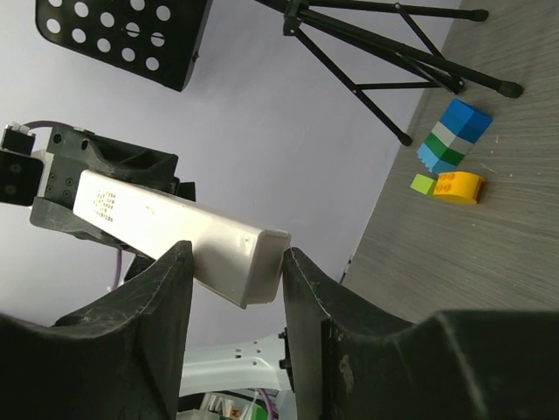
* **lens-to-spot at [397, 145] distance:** 77 cm.
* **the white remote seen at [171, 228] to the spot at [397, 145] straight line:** 68 cm.
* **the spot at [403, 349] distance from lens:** 5 cm.
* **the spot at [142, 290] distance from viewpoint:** 9 cm.
